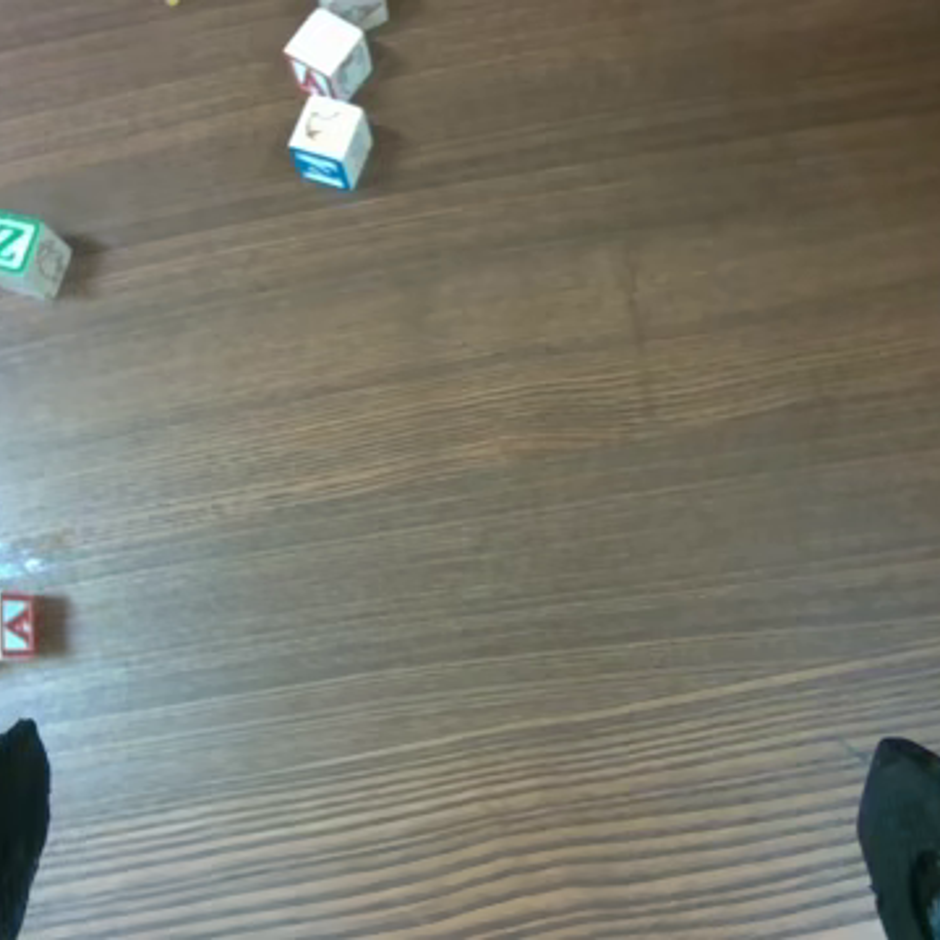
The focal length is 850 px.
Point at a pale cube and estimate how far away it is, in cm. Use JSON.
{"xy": [332, 142], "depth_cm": 41.5}
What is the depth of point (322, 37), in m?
0.426
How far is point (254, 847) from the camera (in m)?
0.376
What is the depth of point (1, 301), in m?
0.440
